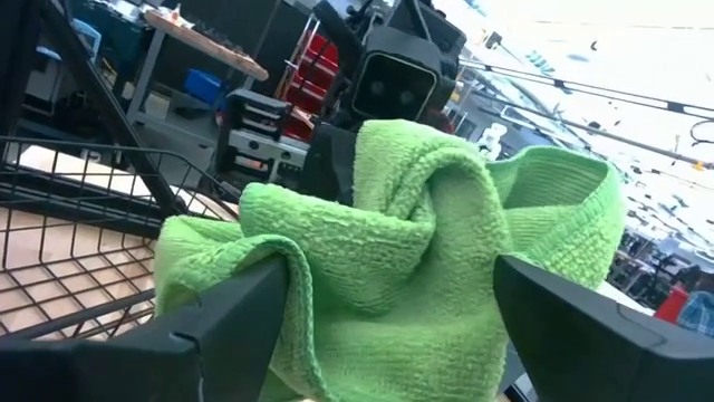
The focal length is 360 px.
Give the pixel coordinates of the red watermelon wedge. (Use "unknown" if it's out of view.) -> unknown
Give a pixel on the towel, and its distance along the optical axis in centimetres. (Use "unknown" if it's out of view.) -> (379, 233), 10 cm
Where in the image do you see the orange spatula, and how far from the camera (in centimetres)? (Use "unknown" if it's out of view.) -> unknown
